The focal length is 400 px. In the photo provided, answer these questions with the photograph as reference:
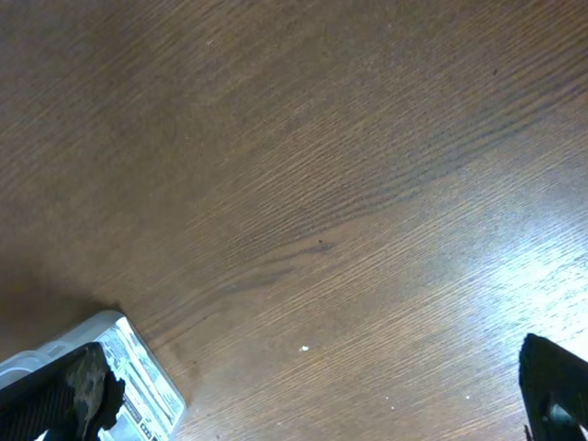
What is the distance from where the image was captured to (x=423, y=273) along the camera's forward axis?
0.968 feet

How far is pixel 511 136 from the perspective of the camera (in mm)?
270

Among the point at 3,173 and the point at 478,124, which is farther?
the point at 3,173

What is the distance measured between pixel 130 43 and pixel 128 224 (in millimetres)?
134

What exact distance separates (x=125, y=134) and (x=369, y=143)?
0.180 meters

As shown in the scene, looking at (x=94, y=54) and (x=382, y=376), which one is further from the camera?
(x=382, y=376)

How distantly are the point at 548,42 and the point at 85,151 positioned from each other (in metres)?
0.336

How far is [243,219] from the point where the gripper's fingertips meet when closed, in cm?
21.2

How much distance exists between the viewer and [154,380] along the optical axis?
1.027 feet

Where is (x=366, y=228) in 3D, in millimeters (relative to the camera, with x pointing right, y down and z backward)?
(54, 6, -293)

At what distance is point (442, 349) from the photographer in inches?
12.01

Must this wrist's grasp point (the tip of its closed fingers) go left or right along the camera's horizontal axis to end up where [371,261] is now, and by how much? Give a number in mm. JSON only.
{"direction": "right", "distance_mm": 58}

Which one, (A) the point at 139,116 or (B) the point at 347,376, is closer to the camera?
(A) the point at 139,116

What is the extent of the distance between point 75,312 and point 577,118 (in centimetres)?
40.6

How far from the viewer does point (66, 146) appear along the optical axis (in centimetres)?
30.3

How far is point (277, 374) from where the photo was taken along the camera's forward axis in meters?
0.323

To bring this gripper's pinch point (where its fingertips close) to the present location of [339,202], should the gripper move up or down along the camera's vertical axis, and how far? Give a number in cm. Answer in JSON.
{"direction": "up", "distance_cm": 4.7}

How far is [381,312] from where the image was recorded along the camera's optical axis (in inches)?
11.98

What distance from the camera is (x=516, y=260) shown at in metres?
0.286

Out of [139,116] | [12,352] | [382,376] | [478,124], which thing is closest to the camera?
[478,124]

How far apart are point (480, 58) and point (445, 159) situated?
70mm

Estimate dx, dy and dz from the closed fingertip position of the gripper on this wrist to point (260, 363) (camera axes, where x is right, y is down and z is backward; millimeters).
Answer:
(-28, 81, -227)

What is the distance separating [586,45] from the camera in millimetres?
255

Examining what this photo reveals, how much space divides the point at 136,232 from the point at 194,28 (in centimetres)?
15.7

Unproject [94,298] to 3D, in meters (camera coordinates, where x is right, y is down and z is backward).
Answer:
(-0.163, 0.064, -0.326)

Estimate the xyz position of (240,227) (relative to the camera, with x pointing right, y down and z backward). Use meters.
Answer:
(-0.040, 0.005, -0.302)

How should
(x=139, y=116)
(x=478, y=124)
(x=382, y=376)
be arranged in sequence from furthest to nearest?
(x=382, y=376), (x=139, y=116), (x=478, y=124)
